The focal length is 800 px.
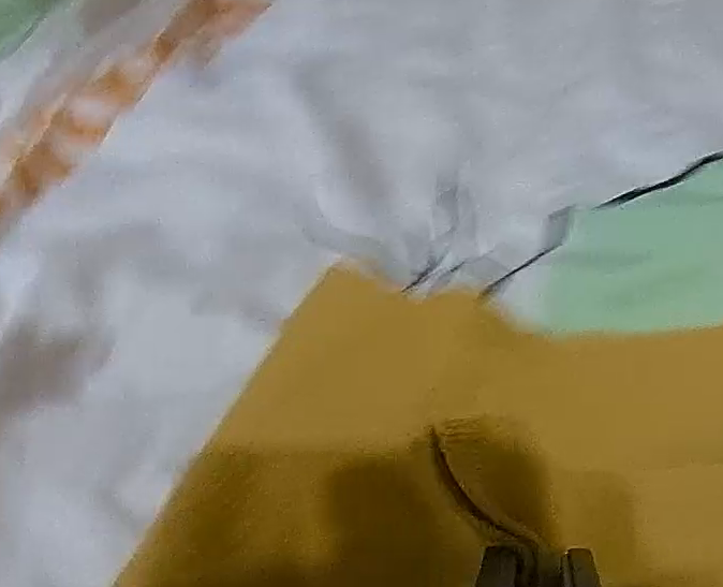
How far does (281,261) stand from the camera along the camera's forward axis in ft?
0.97

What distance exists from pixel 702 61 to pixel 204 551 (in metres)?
0.30

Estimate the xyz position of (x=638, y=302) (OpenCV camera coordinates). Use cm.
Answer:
(8.6, 0.2, 24.0)

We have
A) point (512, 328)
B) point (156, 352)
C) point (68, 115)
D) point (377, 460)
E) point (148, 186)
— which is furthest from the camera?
point (68, 115)

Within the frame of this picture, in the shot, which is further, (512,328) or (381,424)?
(512,328)

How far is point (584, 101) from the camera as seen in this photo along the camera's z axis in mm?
333

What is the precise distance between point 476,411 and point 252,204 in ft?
0.52

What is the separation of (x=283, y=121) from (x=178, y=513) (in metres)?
0.23

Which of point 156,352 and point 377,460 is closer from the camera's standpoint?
point 377,460

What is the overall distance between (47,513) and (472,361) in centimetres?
13.7

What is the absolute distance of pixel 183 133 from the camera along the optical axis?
39.0 centimetres

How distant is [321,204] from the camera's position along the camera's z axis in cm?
31.9

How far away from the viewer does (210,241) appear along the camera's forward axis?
0.31 m

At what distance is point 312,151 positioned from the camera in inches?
13.68

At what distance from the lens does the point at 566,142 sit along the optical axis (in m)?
0.32

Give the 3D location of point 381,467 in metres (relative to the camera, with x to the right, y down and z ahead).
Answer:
(0.004, 0.043, 0.195)

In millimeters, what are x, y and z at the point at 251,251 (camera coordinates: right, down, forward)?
(-42, -16, 305)

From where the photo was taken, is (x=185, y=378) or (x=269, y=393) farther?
(x=185, y=378)

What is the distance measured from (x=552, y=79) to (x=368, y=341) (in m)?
0.19

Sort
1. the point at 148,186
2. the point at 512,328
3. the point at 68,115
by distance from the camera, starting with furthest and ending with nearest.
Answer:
the point at 68,115 > the point at 148,186 > the point at 512,328

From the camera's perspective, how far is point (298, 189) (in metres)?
0.33

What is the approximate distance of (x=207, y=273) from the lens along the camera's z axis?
29.9cm
